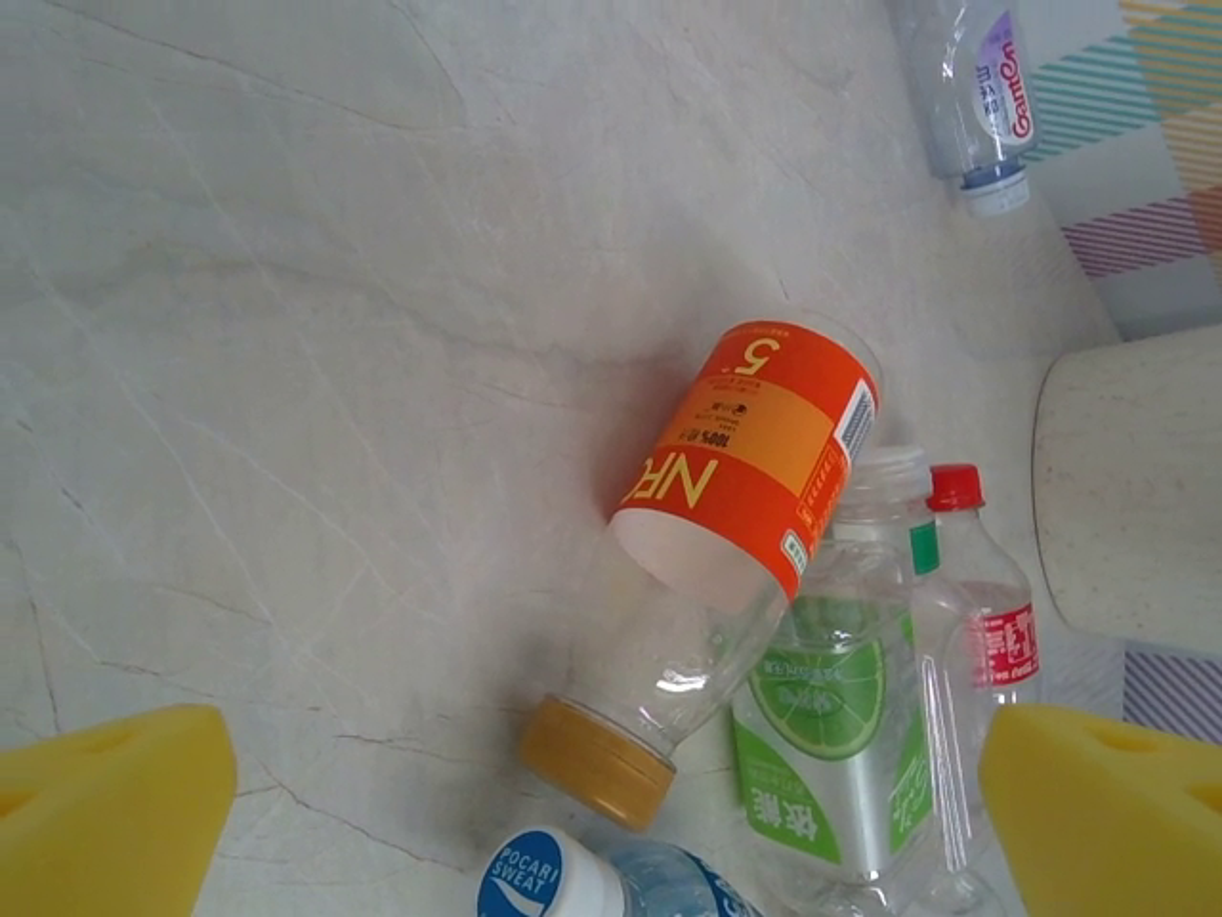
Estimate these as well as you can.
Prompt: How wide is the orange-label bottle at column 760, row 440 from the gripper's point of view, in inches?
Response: 2.1

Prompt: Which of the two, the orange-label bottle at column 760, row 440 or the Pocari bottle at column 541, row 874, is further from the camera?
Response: orange-label bottle

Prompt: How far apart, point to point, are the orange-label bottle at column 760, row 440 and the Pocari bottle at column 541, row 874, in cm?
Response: 12.3

